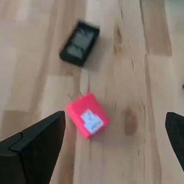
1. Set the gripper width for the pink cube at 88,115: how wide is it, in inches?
1.3 in.
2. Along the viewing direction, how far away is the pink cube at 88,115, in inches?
6.7 in.
